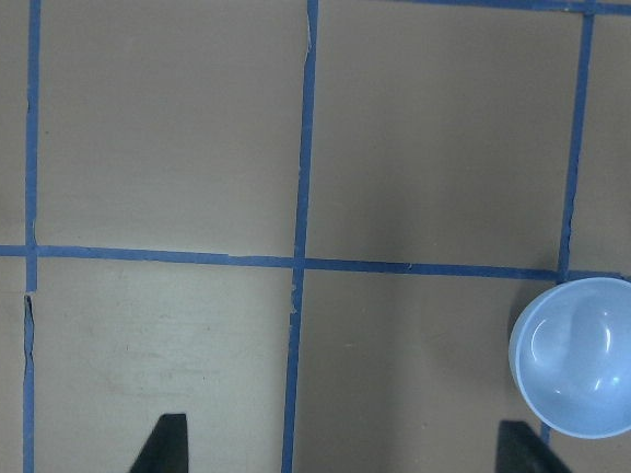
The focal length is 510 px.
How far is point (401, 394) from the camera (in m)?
0.48
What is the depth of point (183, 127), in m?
0.45
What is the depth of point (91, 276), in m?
0.47
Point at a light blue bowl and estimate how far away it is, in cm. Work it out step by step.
Location: (571, 336)
Edges: (570, 283), (570, 435)
Size in pixels = 435 - 283 = 152 px
Actual size: about 12.8 cm
Distance from the camera = focal length * actual size / size in pixels = 510 * 12.8 / 152 = 42.9 cm
